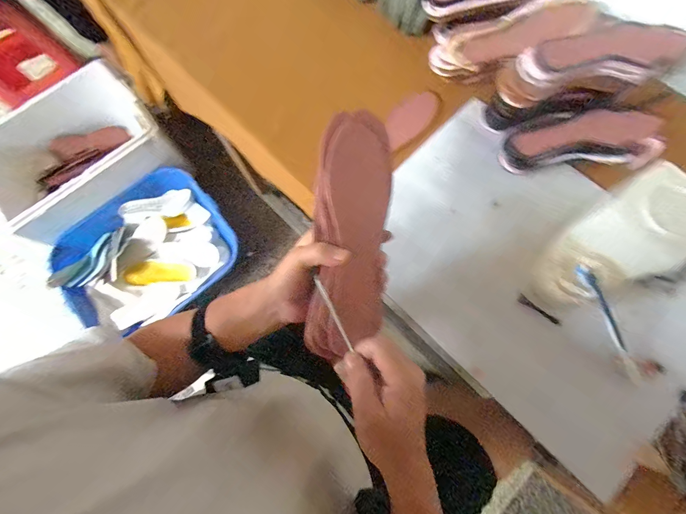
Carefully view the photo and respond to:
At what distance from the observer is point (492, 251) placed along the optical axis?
1.551ft

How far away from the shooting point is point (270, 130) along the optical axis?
1.060 metres

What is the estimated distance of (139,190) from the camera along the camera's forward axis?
1.129 meters

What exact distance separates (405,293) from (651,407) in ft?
1.201

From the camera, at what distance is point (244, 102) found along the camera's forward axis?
0.962 metres

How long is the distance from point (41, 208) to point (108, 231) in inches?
8.15

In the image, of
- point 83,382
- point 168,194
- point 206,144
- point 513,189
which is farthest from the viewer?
point 168,194

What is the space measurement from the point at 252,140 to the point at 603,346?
1.077 m

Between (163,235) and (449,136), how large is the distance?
106.1cm

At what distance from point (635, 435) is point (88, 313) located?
147.8 centimetres

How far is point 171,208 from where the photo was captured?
3.741 ft

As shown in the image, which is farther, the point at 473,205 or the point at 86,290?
the point at 86,290

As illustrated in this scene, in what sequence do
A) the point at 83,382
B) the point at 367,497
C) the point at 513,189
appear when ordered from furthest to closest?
the point at 513,189
the point at 367,497
the point at 83,382

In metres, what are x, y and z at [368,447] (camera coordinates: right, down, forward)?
(0.027, 0.198, 0.309)

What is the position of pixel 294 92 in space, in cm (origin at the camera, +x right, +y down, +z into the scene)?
(-16.1, -55.7, 101.6)

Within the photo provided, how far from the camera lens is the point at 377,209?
1.105 feet

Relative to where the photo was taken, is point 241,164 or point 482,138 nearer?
point 482,138

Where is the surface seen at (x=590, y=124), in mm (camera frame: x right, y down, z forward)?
(390, -208, 468)

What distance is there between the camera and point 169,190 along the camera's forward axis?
3.824ft

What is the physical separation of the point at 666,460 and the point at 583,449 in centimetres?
9.0

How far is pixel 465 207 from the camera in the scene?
0.493 meters

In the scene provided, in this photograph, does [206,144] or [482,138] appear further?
[206,144]

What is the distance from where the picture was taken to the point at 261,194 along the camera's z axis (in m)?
1.164
